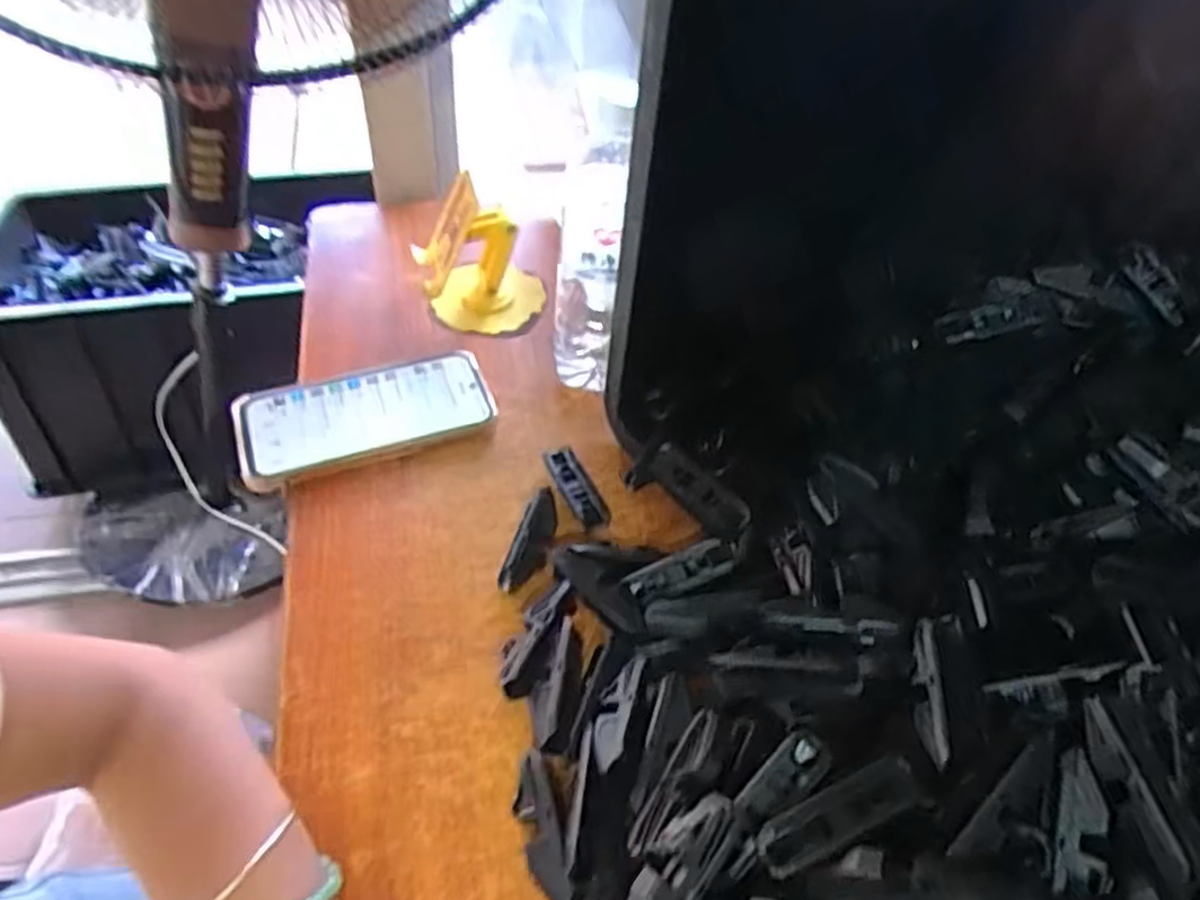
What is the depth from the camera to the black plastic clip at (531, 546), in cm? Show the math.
Edge pixels: (550, 487), (507, 593)
True span across the view ~ 7.2 cm
Span in the image = sqrt((550 - 507)**2 + (593 - 487)**2) = 114 px
Focal length ~ 760 px
Depth = focal length * true span / span in the image = 760 * 7.2 / 114 = 48.0 cm
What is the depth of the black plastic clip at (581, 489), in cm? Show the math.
Edge pixels: (551, 450), (600, 527)
True span across the view ~ 6.0 cm
Span in the image = sqrt((600 - 551)**2 + (527 - 450)**2) = 91 px
Depth = focal length * true span / span in the image = 760 * 6.0 / 91 = 50.1 cm
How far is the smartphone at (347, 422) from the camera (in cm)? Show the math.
Edge pixels: (236, 448), (492, 395)
True span across the view ~ 18.2 cm
Span in the image = sqrt((492 - 236)**2 + (448 - 395)**2) = 261 px
Depth = focal length * true span / span in the image = 760 * 18.2 / 261 = 53.0 cm
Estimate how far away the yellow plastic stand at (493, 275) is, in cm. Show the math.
Edge pixels: (457, 176), (524, 330)
True span across the view ~ 13.2 cm
Span in the image = sqrt((524 - 457)**2 + (330 - 176)**2) = 168 px
Depth = focal length * true span / span in the image = 760 * 13.2 / 168 = 59.7 cm
